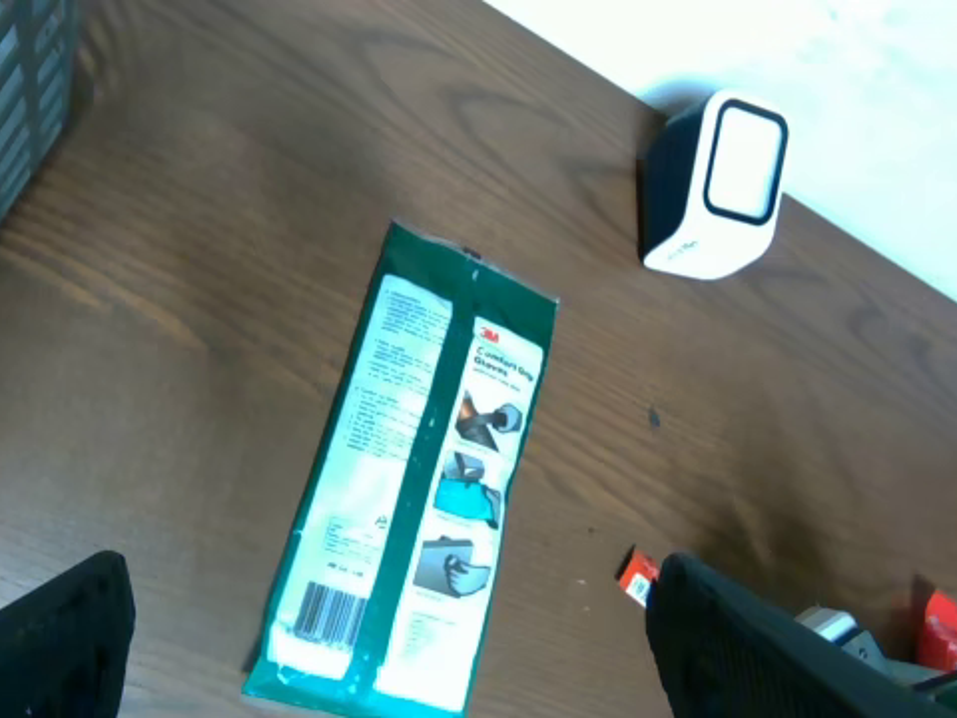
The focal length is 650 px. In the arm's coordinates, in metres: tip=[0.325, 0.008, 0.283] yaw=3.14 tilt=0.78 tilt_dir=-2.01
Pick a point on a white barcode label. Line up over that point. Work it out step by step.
White barcode label: pixel (329, 617)
Going straight down, the gripper lands at: (180, 534)
Gap right in the picture ~ 0.083 m
Gap up in the picture ~ -0.046 m
Picture right, in the arm's axes = (cos(yaw), sin(yaw)) = (cos(3.14), sin(3.14)) = (-1.000, 0.002)
Picture up, in the arm's axes = (-sin(yaw), cos(yaw)) = (-0.002, -1.000)
Move = gap right * picture right + gap up * picture up = 0.083 * (-1.000, 0.002) + (-0.046) * (-0.002, -1.000) = (-0.083, 0.046) m
Goal = tip + move = (0.325, 0.008) + (-0.083, 0.046) = (0.242, 0.054) m
Length of the move = sqrt((-0.083)**2 + 0.046**2) = 0.095 m
Lined up already (within 0.02 m)? 0.095 >= 0.02, so no
